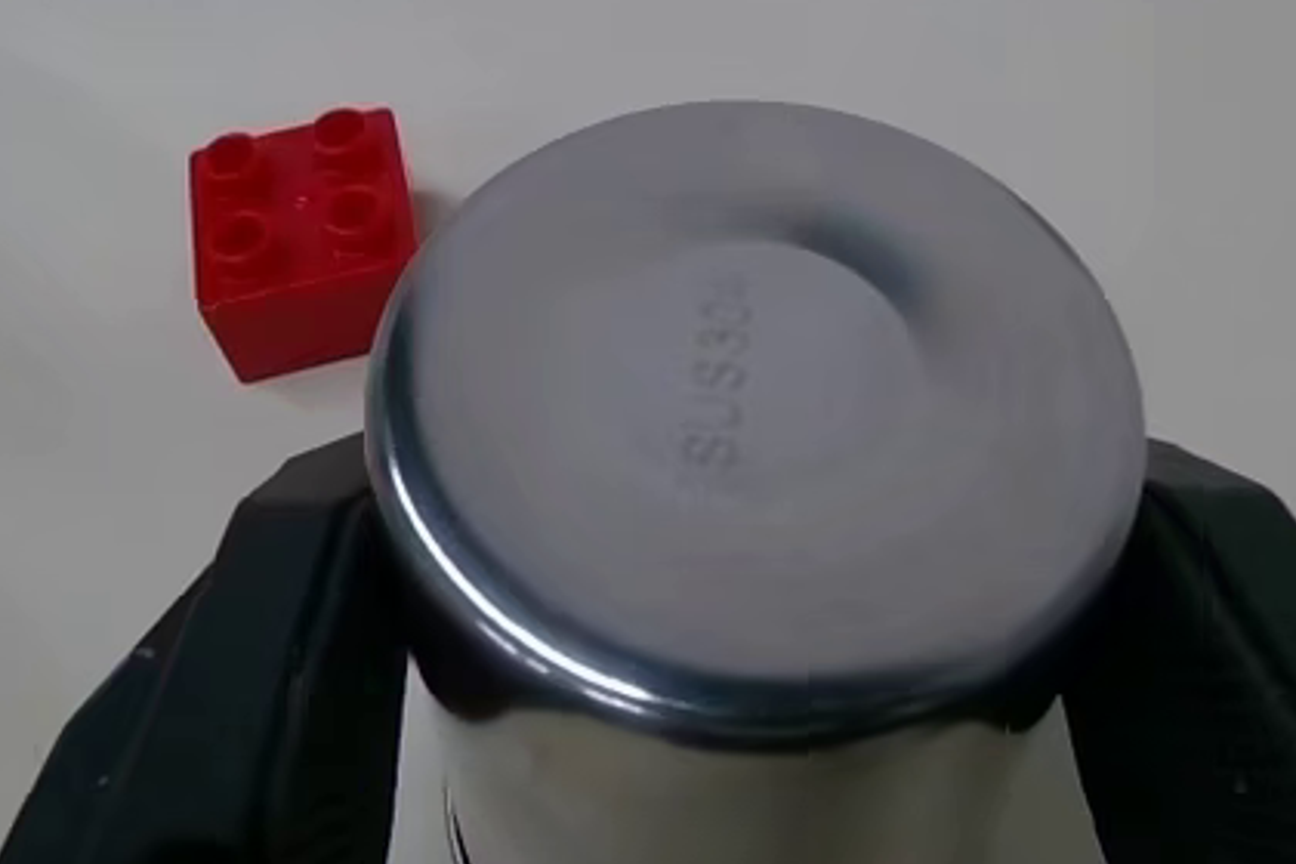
To pick up the small red block at (307, 232), how wide is it across?
(A) 65 millimeters
(B) 31 millimeters
=> B
the depth at the small red block at (307, 232)?
(A) 460 millimeters
(B) 751 millimeters
(C) 173 millimeters
(D) 282 millimeters
=> C
